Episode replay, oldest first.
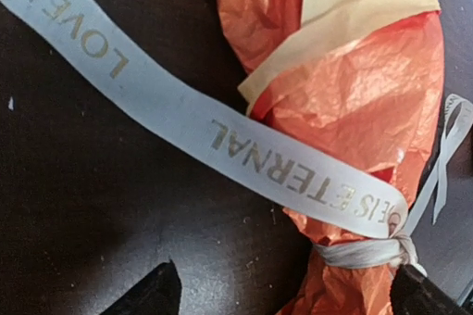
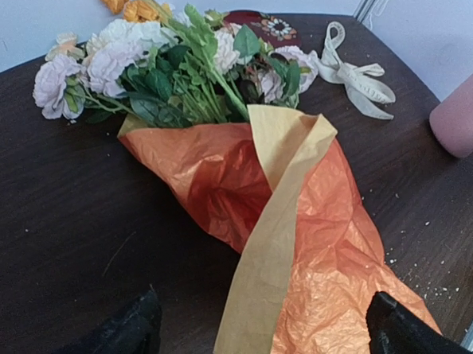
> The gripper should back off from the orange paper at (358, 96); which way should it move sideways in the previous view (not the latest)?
Left.
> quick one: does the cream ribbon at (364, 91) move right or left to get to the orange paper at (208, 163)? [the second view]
Left.
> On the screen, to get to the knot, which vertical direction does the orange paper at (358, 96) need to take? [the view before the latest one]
Down.
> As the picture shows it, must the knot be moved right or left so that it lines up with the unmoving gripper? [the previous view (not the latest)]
Left.
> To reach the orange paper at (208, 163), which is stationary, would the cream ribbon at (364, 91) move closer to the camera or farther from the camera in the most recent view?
Closer.
